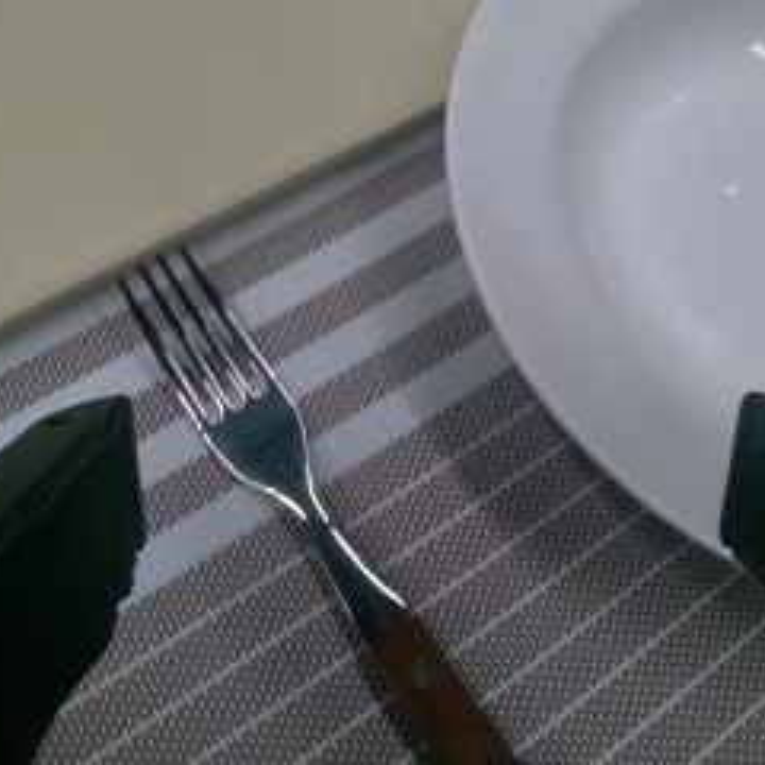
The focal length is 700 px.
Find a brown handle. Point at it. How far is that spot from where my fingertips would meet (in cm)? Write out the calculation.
Where the fingertips would meet: at (426, 422), depth ≈ 11.2 cm
Brown handle: at (460, 734), depth ≈ 15.9 cm
Forward = object depth − fingertip depth = 15.9 − 11.2 = 4.7 cm
Right of the fingertips ≈ 1.2 cm
Down from the fingertips ≈ 7.5 cm
Straight-line distance = √(forward² + right² + down²) = √(4.7² + 1.2² + 7.5²) = 8.9 cm
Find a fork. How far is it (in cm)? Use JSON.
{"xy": [234, 396], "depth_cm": 17.9}
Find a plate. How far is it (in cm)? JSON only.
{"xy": [750, 167], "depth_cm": 20.6}
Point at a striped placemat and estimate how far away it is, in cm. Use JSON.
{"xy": [632, 658], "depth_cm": 17.0}
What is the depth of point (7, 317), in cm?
17.2
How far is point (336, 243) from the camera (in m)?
0.195
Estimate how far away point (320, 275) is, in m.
0.192
